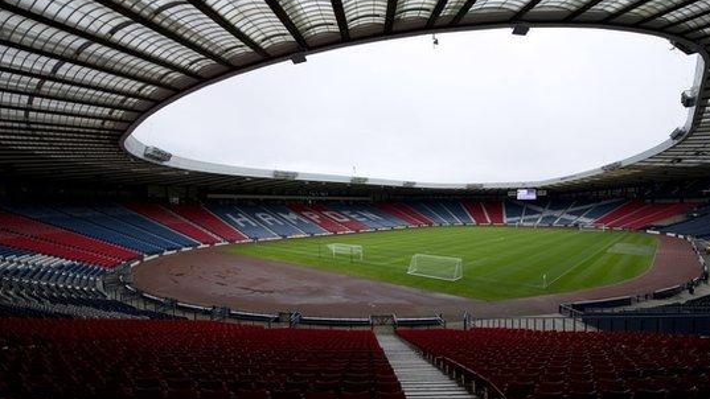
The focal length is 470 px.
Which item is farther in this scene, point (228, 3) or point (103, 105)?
point (103, 105)

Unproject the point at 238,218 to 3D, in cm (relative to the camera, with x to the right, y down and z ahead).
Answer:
(-1871, 313, 7576)

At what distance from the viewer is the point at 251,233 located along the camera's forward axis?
233 ft

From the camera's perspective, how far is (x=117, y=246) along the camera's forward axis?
49.5 m

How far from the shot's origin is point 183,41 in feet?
64.4

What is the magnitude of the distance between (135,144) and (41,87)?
16038 millimetres

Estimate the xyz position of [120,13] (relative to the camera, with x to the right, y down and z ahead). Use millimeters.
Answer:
(-8098, -6420, 16530)

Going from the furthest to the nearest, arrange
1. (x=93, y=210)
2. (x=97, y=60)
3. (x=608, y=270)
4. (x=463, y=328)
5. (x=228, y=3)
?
1. (x=93, y=210)
2. (x=608, y=270)
3. (x=463, y=328)
4. (x=97, y=60)
5. (x=228, y=3)

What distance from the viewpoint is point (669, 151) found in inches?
1890

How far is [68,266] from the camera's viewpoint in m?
37.4

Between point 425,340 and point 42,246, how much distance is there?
37.7 meters

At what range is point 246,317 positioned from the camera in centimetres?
2820

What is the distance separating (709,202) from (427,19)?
77130 millimetres

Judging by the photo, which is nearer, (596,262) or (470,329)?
(470,329)

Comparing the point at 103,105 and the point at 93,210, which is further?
the point at 93,210

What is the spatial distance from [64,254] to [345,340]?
34205 millimetres

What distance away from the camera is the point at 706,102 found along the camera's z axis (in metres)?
31.4

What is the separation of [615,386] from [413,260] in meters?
39.8

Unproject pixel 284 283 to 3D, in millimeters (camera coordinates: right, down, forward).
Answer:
(-5800, 6980, 38822)

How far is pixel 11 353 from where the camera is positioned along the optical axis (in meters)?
10.3

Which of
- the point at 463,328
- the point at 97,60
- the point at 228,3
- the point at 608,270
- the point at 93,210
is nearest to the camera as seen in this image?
the point at 228,3

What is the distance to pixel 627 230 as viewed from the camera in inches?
2995

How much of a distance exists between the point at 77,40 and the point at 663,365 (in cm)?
2160
